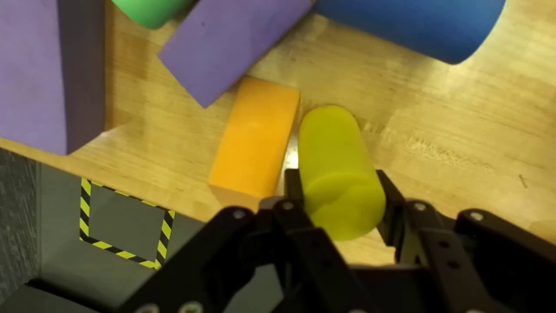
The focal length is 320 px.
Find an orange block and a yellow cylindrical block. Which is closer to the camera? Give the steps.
Orange block: pixel (256, 135), depth ≈ 17.4 cm
Yellow cylindrical block: pixel (339, 170), depth ≈ 13.5 cm
Comparison: 13.5 < 17.4
Answer: yellow cylindrical block
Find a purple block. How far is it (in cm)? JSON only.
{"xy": [236, 46], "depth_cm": 16.1}
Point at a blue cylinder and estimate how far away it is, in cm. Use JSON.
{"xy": [417, 23], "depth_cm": 13.8}
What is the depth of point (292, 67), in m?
0.193
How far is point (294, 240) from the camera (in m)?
0.096
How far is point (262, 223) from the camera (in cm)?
12.1
